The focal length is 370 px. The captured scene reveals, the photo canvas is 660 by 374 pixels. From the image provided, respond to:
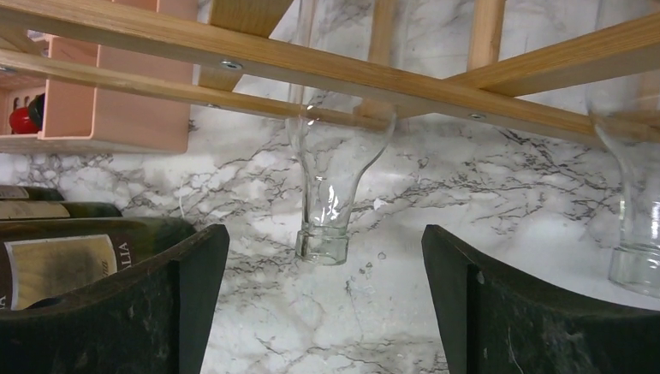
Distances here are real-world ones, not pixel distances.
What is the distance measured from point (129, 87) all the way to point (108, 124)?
0.094m

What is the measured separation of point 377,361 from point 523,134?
0.597ft

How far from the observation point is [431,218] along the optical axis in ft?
0.819

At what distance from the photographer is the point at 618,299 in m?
0.202

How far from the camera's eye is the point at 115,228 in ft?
0.895

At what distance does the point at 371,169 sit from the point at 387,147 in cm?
2.0

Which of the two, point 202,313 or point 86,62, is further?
point 86,62

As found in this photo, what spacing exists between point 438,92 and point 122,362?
130 millimetres

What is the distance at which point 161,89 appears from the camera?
0.685ft

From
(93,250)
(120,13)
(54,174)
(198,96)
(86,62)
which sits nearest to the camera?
(120,13)

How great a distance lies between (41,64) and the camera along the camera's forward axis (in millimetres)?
192

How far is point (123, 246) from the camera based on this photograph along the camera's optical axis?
267 millimetres

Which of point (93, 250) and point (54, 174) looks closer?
point (93, 250)

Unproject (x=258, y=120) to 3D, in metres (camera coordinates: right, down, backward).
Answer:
(-0.061, -0.057, -0.316)

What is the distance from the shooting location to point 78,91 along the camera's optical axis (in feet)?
1.023

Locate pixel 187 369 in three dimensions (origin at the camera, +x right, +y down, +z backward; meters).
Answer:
(-0.042, 0.054, -0.110)

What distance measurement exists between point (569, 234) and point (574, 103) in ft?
0.257

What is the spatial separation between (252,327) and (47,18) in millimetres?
263

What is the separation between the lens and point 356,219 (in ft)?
0.898

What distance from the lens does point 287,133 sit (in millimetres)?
303

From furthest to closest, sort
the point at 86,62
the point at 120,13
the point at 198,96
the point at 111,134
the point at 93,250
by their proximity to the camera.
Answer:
the point at 86,62 → the point at 111,134 → the point at 93,250 → the point at 198,96 → the point at 120,13

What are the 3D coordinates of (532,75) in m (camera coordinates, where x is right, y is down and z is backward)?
(0.071, -0.039, -0.127)

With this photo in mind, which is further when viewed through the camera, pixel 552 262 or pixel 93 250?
pixel 93 250
